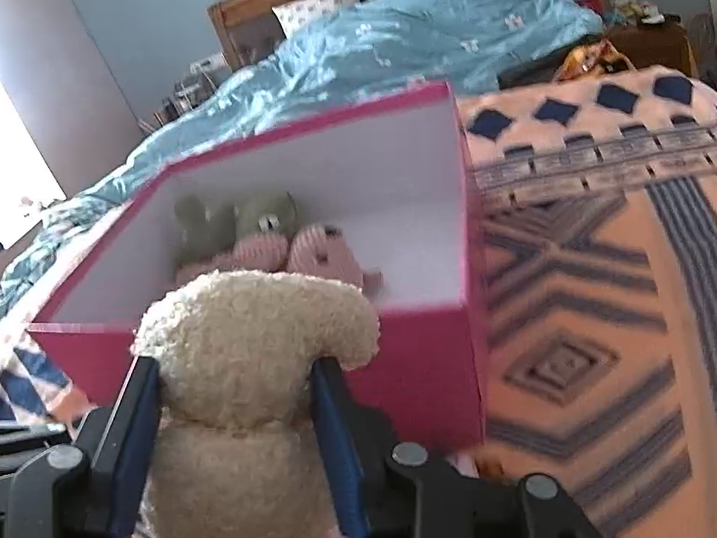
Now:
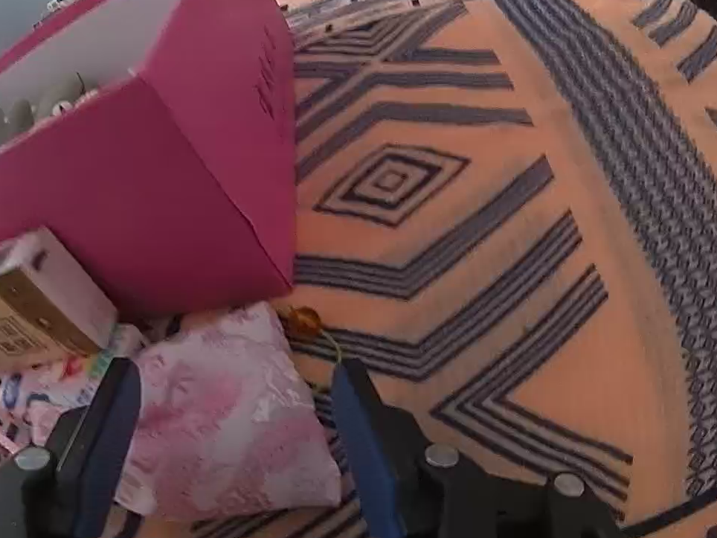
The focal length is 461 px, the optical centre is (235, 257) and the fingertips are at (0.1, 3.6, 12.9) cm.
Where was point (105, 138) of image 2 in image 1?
[420, 336]
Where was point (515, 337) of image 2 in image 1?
[628, 496]
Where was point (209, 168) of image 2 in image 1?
[478, 366]
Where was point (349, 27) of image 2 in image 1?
[529, 201]
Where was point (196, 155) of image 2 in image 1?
[475, 358]
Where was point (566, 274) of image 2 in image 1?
[668, 454]
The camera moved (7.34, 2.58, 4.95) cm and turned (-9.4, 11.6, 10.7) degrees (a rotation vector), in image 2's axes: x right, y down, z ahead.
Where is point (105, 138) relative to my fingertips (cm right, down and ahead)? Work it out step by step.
In image 1: (420, 336)
Lens distortion: too large to triangulate
Depth ~ 12.6 cm
Right of the camera ~ -3.7 cm
Down from the camera ~ -3.4 cm
From the fingertips = (right, down, depth) - fingertips = (-3.7, -3.4, 12.6) - (0.1, 3.6, 12.9) = (-3.8, -7.0, -0.3) cm
Is that point where the fingertips would close? no
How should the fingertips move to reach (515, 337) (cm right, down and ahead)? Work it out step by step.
In image 1: (628, 496)
Lens distortion: too large to triangulate
Depth ~ 12.5 cm
Right of the camera ~ 8.9 cm
Down from the camera ~ 2.5 cm
From the fingertips = (right, down, depth) - fingertips = (8.9, 2.5, 12.5) - (0.1, 3.6, 12.9) = (8.8, -1.1, -0.4) cm
Is that point where the fingertips would close? no
